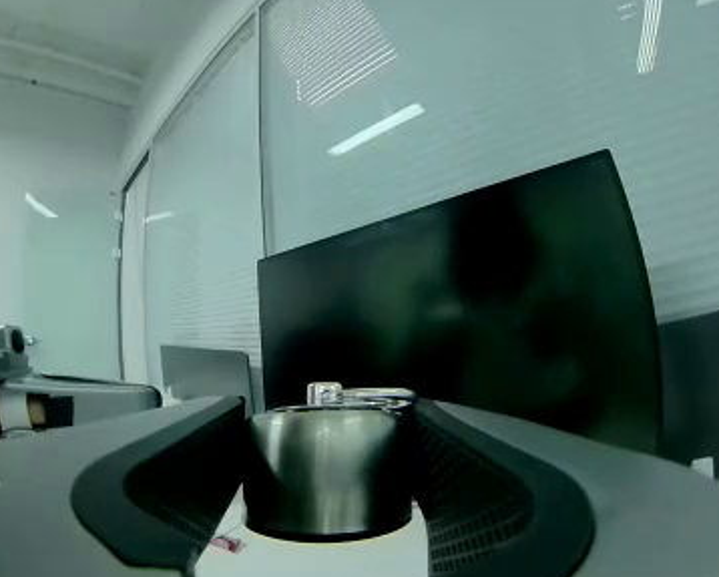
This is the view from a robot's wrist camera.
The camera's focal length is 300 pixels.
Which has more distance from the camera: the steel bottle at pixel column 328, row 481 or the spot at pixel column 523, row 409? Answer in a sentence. Of the spot at pixel column 523, row 409 and the steel bottle at pixel column 328, row 481, the one with the larger depth is the spot at pixel column 523, row 409.
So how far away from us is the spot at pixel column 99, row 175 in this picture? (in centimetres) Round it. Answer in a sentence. The spot at pixel column 99, row 175 lies at roughly 201 centimetres from the camera.
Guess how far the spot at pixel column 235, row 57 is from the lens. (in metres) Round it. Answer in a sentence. Looking through the camera, the spot at pixel column 235, row 57 is about 1.04 metres away.
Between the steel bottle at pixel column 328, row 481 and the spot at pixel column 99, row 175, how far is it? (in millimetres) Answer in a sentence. The vector from the spot at pixel column 99, row 175 to the steel bottle at pixel column 328, row 481 has a length of 3152 millimetres.
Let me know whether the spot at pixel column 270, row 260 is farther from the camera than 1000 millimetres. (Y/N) N
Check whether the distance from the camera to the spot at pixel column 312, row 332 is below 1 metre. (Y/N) Y
